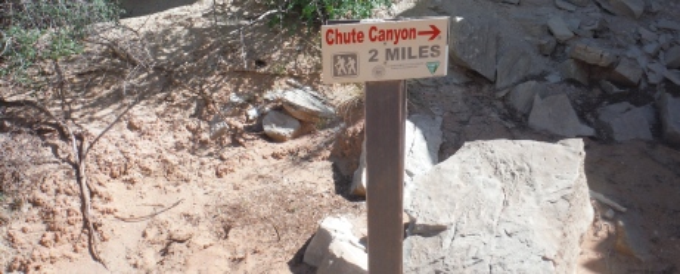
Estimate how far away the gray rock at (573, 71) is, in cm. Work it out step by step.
Edge pixels: (559, 65), (588, 76)
True size ≈ 28.3 cm
Size in the image = √((588 - 559)² + (76 - 65)²) = 31 px
Focal length ≈ 760 px
Depth = focal length × true size / size in the image = 760 × 28.3 / 31 = 693.8 cm
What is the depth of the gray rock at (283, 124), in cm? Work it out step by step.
Edge pixels: (262, 126), (301, 126)
True size ≈ 29.4 cm
Size in the image = 301 - 262 = 39 px
Depth = focal length × true size / size in the image = 760 × 29.4 / 39 = 572.9 cm
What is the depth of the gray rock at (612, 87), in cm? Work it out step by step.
Edge pixels: (600, 80), (622, 92)
True size ≈ 22.3 cm
Size in the image = √((622 - 600)² + (92 - 80)²) = 25 px
Depth = focal length × true size / size in the image = 760 × 22.3 / 25 = 677.9 cm
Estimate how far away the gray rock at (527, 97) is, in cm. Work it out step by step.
Edge pixels: (543, 82), (515, 111)
True size ≈ 33.3 cm
Size in the image = √((543 - 515)² + (111 - 82)²) = 40 px
Depth = focal length × true size / size in the image = 760 × 33.3 / 40 = 632.7 cm
